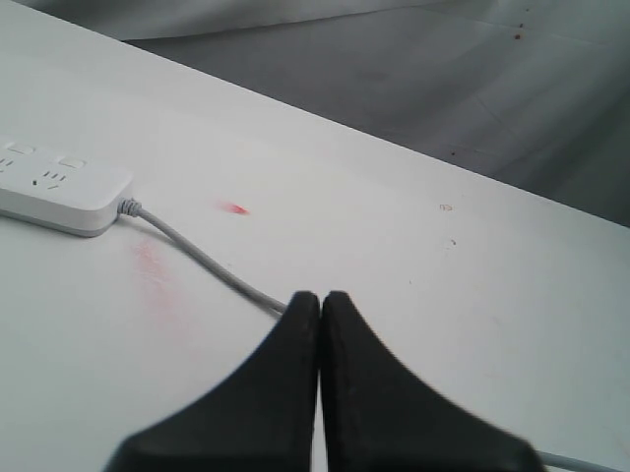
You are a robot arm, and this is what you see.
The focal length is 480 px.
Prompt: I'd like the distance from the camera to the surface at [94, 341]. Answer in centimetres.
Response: Its depth is about 30.7cm.

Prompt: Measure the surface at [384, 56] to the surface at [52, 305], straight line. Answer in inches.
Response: They're about 31.0in apart.

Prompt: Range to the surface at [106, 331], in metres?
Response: The camera is 0.315m from the surface at [106, 331].

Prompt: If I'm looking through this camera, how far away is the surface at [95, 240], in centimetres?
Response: I'd say 37.9cm.

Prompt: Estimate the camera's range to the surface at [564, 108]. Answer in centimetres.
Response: Somewhere near 92.6cm.

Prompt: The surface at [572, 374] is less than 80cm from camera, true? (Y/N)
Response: Y

